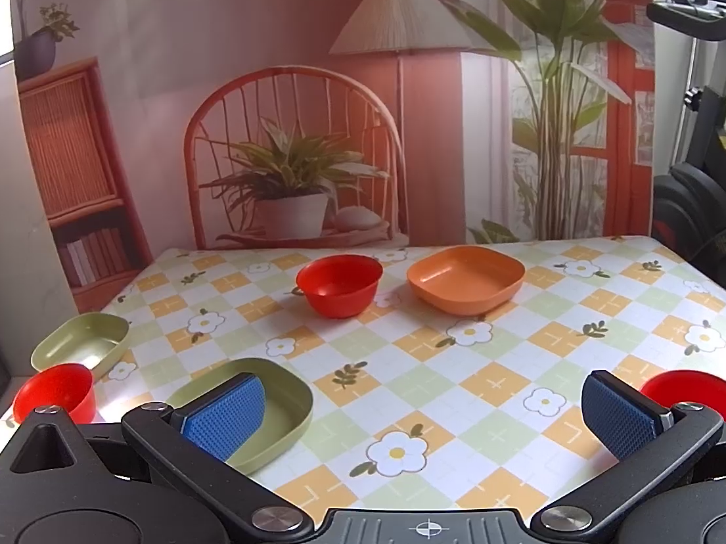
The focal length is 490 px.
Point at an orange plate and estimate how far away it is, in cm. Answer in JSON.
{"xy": [465, 276], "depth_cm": 72.6}
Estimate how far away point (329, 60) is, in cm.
79.1
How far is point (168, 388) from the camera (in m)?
0.523
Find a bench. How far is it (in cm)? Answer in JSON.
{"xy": [512, 347], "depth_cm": 57.3}
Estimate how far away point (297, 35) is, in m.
0.761
